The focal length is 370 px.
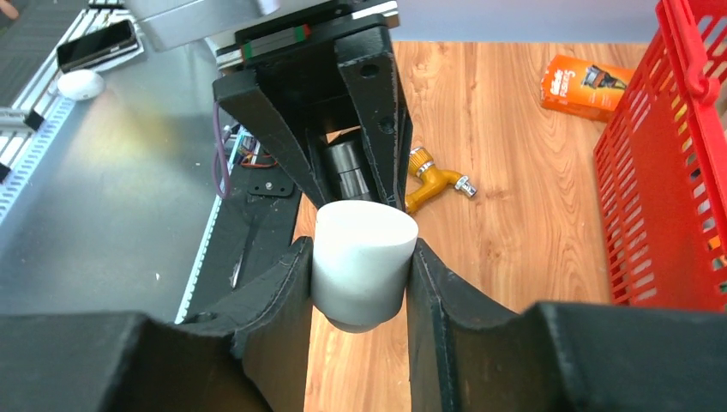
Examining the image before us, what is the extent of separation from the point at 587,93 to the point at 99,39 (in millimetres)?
897

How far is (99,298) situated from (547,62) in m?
0.79

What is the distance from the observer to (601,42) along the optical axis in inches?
26.87

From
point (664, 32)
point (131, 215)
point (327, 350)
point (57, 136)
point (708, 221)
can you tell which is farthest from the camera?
point (57, 136)

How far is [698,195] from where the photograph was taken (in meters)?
0.30

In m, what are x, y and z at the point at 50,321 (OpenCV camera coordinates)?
(-0.029, 0.011, 0.034)

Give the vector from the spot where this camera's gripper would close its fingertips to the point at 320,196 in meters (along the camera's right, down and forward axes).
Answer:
(-0.015, -0.022, 0.047)

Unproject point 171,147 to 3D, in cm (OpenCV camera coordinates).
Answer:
(-31.5, -9.4, 61.1)

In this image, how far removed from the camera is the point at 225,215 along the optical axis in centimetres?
53.8

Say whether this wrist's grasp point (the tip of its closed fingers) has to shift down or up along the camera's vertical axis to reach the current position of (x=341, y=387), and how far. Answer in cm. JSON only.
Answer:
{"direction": "down", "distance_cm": 19.5}

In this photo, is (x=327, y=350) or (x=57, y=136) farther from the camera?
(x=57, y=136)

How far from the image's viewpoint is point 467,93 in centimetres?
61.7

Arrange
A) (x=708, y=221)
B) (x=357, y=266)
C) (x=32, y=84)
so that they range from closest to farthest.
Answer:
(x=357, y=266) → (x=708, y=221) → (x=32, y=84)

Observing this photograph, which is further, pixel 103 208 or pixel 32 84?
pixel 32 84

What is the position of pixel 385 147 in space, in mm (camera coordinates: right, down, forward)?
(12, -27, 178)

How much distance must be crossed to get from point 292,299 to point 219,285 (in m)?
0.44

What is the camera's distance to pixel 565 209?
0.51m

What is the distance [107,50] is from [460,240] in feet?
2.44

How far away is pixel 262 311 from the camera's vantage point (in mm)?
78

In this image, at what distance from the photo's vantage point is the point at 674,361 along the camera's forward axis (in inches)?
1.25

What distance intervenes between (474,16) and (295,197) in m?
0.47

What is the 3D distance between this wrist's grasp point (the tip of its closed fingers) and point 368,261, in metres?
0.04

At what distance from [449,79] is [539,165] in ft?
0.70

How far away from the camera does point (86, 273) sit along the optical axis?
514mm

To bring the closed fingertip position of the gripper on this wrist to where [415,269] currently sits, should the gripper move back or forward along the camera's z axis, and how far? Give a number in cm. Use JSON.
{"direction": "back", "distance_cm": 3.8}

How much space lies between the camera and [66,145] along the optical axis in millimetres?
630

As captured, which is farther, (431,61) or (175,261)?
(431,61)
